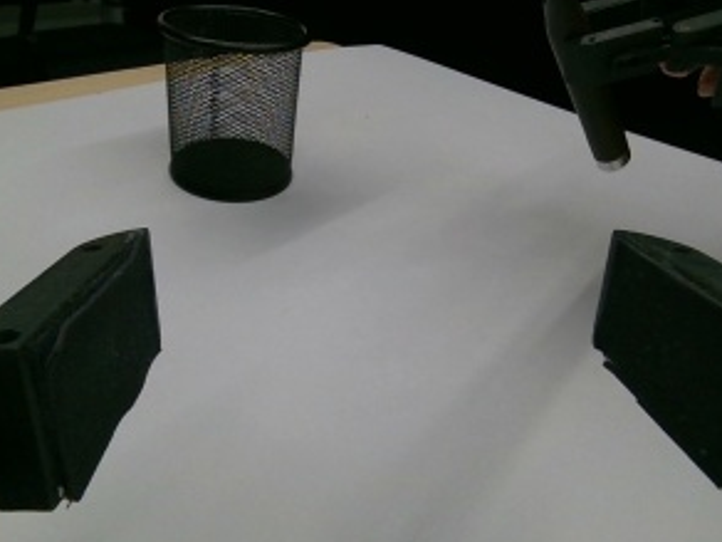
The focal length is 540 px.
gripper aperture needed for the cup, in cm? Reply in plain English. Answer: From the image, the width of the cup is estimated at 7.5 centimetres.
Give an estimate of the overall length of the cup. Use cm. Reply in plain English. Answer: The physical length of the cup comes to roughly 12.9 centimetres.
